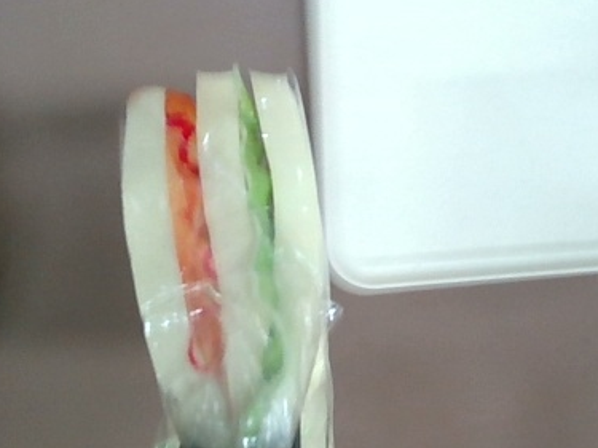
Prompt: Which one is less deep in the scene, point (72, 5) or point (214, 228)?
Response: Point (214, 228).

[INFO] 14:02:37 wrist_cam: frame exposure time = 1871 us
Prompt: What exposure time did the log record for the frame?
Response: The log recorded an exposure time of 1871 us.

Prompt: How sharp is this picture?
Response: It's rather soft and slightly blurry, with little fine detail.

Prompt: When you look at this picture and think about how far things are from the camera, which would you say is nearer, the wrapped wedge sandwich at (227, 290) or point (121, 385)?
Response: Should be the wrapped wedge sandwich at (227, 290).

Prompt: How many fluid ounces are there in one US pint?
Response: There are 16 US fluid ounces in one US pint.

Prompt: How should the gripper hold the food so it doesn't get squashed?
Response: Gently, with light, even pressure.

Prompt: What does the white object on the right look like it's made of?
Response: It looks like it's made of smooth white plastic.

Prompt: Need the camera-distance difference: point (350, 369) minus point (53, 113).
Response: 7.1 centimetres behind.

